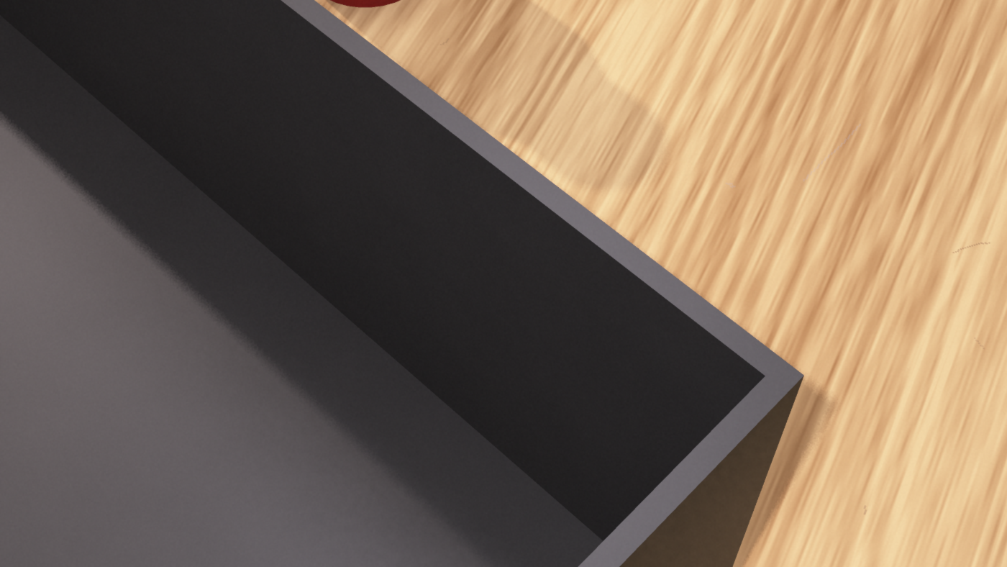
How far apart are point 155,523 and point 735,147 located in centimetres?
19.1

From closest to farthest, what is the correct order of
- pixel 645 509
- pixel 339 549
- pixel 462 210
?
1. pixel 645 509
2. pixel 462 210
3. pixel 339 549

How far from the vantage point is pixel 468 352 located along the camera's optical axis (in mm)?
339

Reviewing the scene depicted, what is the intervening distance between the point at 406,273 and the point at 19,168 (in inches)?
5.55

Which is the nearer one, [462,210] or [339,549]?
[462,210]

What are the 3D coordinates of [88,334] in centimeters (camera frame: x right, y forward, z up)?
(-10.9, 38.5, -1.3)

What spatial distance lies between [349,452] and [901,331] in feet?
0.489

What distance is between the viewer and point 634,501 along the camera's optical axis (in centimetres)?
32.4

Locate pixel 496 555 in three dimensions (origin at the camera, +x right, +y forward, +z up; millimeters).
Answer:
(-2, 353, -65)

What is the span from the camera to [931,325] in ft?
1.283

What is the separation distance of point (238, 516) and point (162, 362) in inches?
1.93

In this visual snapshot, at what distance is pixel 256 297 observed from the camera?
1.283ft

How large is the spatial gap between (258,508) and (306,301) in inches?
2.35

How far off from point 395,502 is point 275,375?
0.048 meters

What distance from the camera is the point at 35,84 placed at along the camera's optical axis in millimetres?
429

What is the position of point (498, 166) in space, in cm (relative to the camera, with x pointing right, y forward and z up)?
(-0.1, 26.9, 2.1)

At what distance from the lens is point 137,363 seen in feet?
1.248

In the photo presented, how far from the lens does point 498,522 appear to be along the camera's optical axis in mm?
357

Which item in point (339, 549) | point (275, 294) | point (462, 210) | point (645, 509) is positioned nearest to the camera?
point (645, 509)

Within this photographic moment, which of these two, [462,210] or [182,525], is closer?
[462,210]

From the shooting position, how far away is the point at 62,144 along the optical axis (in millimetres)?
418

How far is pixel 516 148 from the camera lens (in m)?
0.422
